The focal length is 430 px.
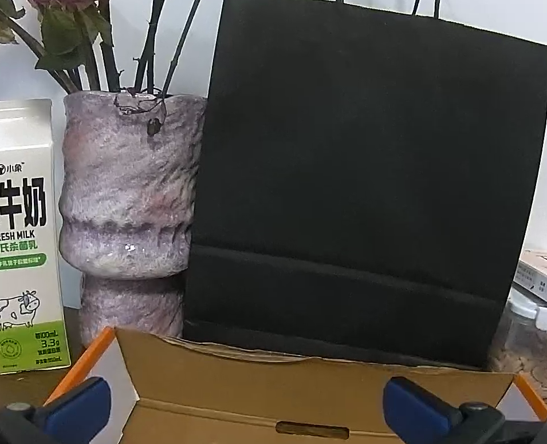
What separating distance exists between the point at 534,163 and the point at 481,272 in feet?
0.300

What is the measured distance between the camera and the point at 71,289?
0.392m

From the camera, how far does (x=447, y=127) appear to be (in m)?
0.281

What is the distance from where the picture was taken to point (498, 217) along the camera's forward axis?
0.283 metres

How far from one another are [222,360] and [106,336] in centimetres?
8.5

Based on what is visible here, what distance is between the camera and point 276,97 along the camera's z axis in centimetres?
29.7

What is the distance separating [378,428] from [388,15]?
1.030 ft

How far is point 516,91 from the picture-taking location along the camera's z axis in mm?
261

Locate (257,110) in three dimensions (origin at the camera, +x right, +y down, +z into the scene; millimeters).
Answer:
(-11, -80, 300)

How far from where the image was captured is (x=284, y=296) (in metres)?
0.323

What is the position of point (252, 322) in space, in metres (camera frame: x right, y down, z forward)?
(-0.016, 0.079, 0.329)

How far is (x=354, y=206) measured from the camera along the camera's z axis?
0.305 meters

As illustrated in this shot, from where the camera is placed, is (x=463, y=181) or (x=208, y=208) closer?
(x=463, y=181)

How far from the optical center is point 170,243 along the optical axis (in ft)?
1.085

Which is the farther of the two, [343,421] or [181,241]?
[181,241]

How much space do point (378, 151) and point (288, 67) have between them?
0.282 ft

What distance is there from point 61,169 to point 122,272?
127 millimetres

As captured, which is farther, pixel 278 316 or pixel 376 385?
pixel 278 316

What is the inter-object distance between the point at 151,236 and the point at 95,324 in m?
0.104

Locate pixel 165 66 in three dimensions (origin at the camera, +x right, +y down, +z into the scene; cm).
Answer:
(-10.5, -15.9, 40.1)

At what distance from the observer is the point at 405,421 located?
0.114 m
